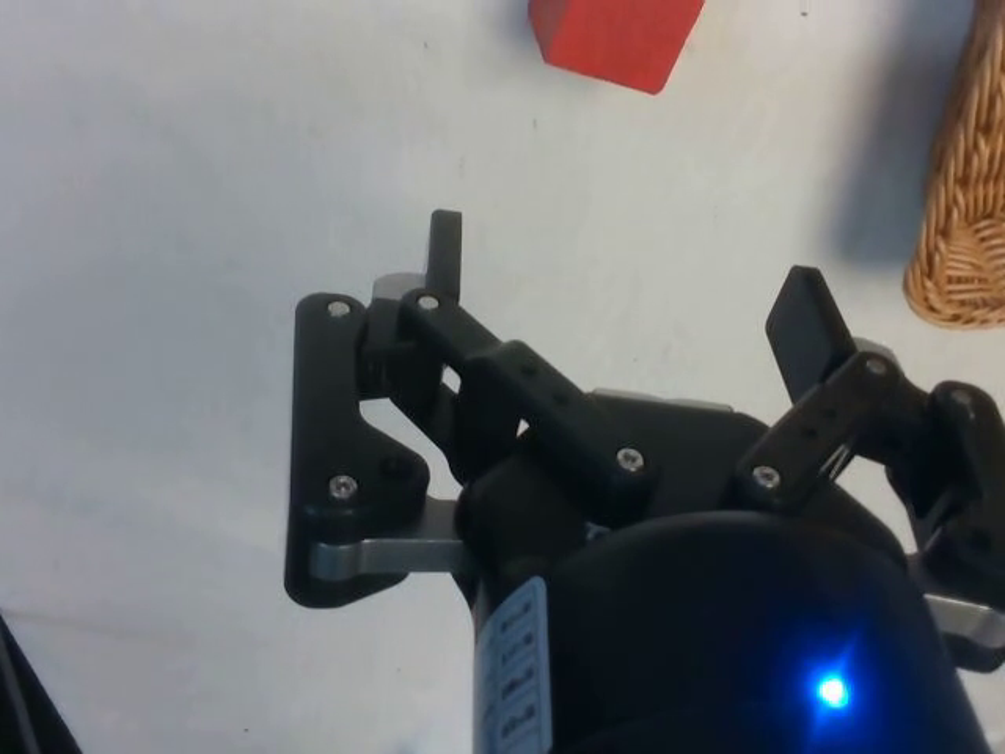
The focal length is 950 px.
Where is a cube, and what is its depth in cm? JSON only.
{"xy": [616, 41], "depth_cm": 34.8}
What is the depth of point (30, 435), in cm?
50.8
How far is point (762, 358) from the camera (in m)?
0.534
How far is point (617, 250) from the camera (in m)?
0.473
